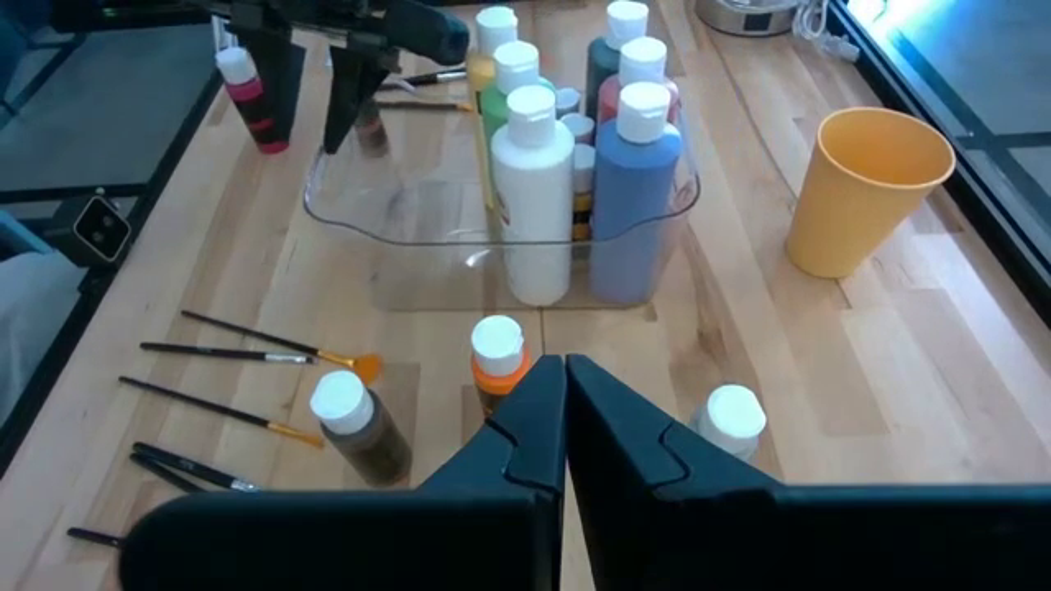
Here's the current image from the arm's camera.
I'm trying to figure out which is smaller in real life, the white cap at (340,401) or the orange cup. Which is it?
the white cap

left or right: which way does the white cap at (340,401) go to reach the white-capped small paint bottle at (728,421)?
right

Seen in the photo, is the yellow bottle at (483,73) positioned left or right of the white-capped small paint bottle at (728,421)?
left

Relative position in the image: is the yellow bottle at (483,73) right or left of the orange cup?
left

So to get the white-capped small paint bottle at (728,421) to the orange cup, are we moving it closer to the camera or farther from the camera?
farther

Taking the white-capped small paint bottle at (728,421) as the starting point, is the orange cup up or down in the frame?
up

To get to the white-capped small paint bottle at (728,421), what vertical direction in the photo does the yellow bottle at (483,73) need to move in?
down

